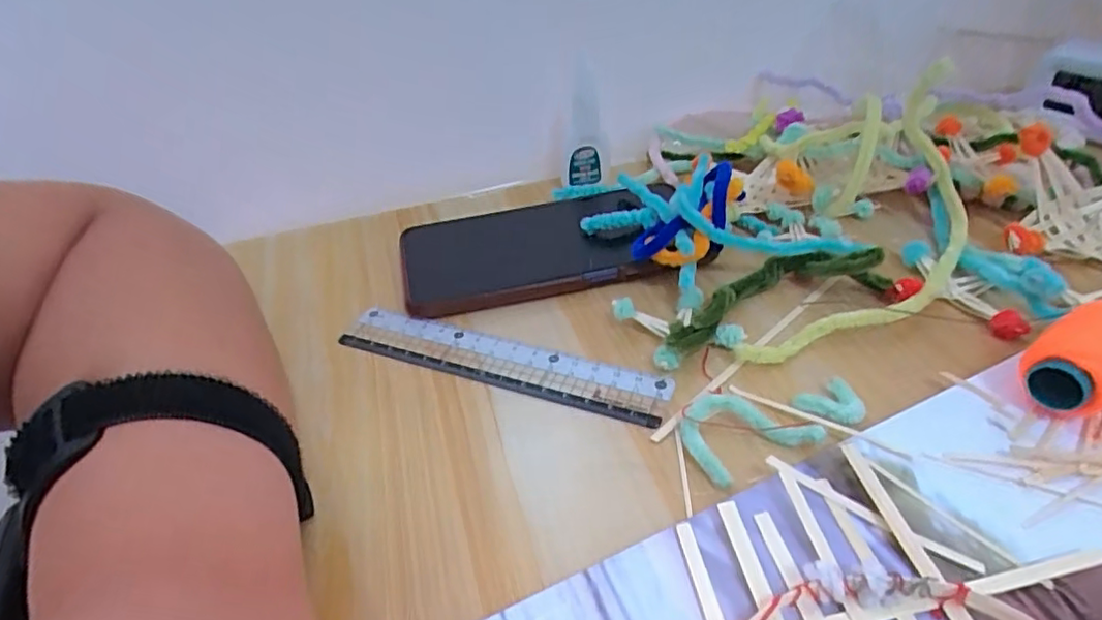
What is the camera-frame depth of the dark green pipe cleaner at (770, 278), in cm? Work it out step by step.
Opposite edges: (663, 345), (881, 247)
Actual size across the view ~ 11.2 cm
Apparent size = sqrt((881 - 663)**2 + (345 - 247)**2) = 239 px
Focal length ~ 640 px
Distance from the camera = focal length * actual size / apparent size = 640 * 11.2 / 239 = 30.0 cm
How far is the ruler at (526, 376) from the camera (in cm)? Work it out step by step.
Opposite edges: (352, 325), (664, 403)
Actual size across the view ~ 14.7 cm
Apparent size = sqrt((664 - 352)**2 + (403 - 325)**2) = 322 px
Distance from the camera = focal length * actual size / apparent size = 640 * 14.7 / 322 = 29.2 cm
